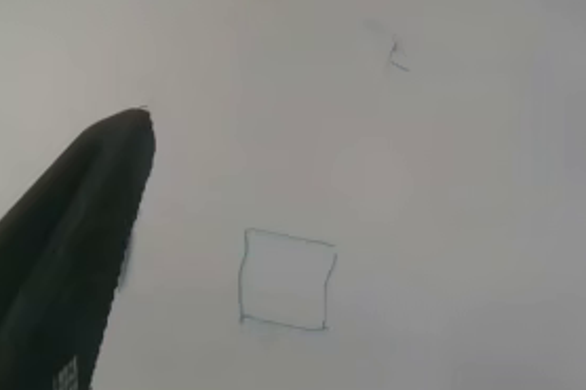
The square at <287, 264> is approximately 0.05 m in width.
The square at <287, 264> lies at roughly 0.37 m from the camera.
